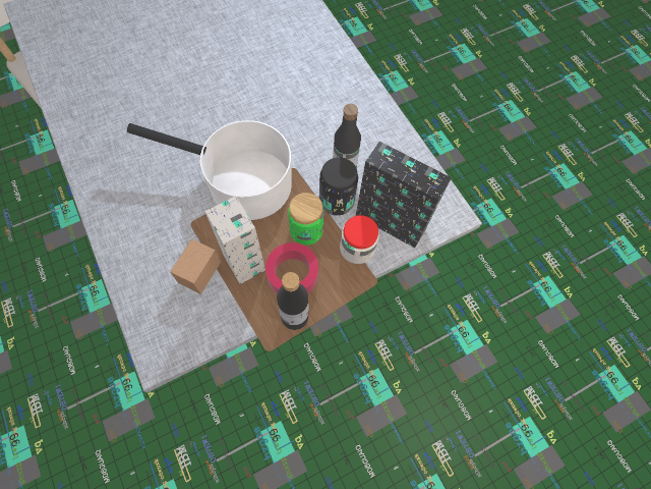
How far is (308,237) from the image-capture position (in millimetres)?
1080

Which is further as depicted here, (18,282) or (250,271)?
(18,282)

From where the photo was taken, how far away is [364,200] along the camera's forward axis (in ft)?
3.515

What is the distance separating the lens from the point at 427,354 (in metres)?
1.802

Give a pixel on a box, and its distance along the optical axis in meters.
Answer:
[195, 266], 1.017 meters

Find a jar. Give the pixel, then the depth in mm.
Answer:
(338, 185), 1039 mm

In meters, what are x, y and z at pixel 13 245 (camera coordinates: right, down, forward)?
(-1.236, 0.002, 1.933)

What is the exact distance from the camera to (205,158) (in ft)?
3.635

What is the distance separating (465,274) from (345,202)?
1.004 meters

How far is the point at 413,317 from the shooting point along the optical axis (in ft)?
6.093

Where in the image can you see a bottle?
(293, 302)

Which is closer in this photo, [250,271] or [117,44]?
[250,271]

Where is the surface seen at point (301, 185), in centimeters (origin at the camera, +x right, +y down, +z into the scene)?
(-5.8, -14.2, 118.4)

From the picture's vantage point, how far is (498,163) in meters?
2.148

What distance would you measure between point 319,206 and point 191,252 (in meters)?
0.287

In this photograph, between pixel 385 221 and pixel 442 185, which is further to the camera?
pixel 385 221

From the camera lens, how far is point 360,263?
3.602 feet

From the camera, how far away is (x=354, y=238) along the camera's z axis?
102.6 cm

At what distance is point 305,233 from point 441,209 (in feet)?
1.138

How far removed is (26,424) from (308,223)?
1352mm
